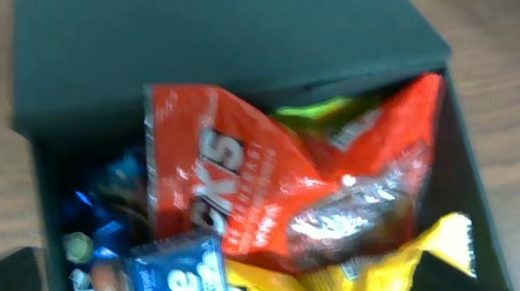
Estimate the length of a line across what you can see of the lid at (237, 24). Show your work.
Actual size ≈ 19.8 cm
Edge pixels: (15, 24), (428, 24)
Apparent size = 428 - 15 = 413 px
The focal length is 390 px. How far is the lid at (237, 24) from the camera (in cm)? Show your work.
Distance = focal length × actual size / apparent size = 390 × 19.8 / 413 = 18.7 cm
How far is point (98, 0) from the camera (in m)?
0.18
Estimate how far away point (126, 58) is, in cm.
16.4
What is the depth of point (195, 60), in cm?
16.8
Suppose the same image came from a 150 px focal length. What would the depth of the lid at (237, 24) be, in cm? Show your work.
Distance = focal length × actual size / apparent size = 150 × 19.8 / 413 = 7.2 cm
